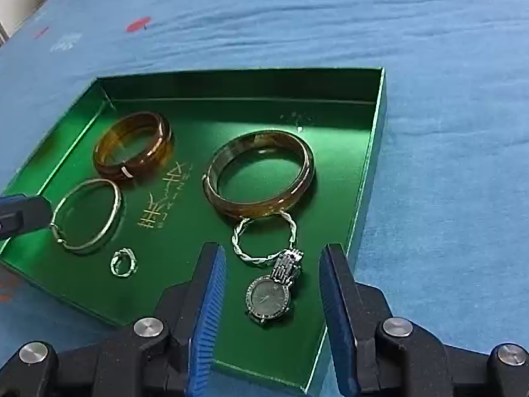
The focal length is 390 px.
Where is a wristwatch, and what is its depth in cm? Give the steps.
Position in the image: (268, 295)
Endpoints: (260, 324), (282, 251)
Size in the image = √((282 − 260)² + (324 − 251)²) = 76 px
True size ≈ 4.0 cm
Depth = focal length × true size ÷ size in the image = 390 × 4.0 ÷ 76 = 20.5 cm
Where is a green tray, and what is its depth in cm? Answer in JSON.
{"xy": [330, 106], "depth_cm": 29.9}
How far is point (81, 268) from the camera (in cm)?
24.9
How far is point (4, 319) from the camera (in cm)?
23.3
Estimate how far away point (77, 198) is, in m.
0.302
